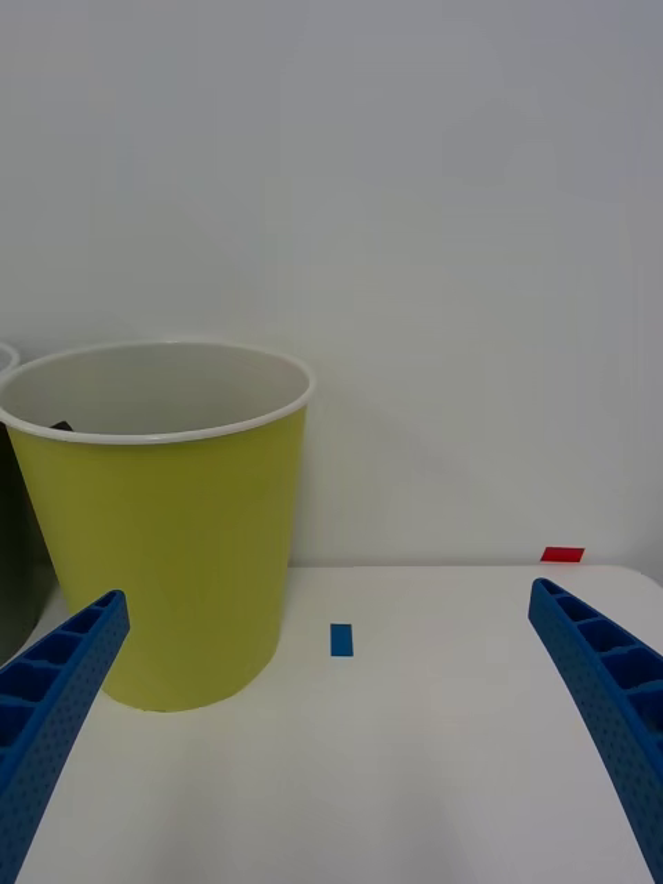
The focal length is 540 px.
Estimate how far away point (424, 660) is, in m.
0.448
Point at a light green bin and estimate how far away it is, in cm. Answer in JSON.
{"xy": [167, 554], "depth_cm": 32.2}
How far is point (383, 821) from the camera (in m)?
0.328
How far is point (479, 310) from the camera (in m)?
0.453
